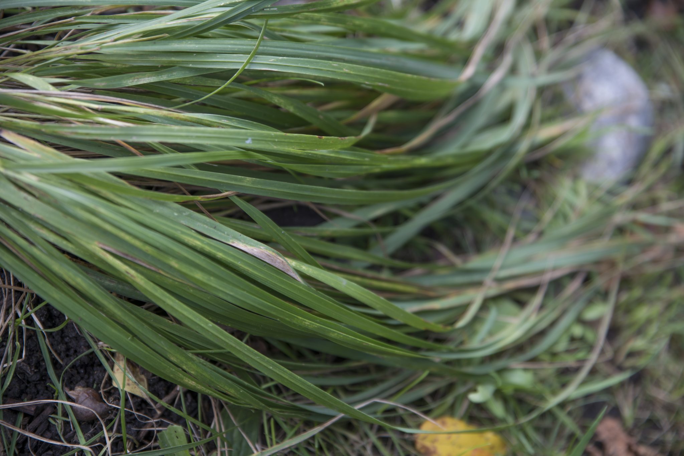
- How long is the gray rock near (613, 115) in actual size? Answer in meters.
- 0.108 meters.
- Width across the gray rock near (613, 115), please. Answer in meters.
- 0.062 meters.
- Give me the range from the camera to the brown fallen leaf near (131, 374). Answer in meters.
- 0.286 meters.
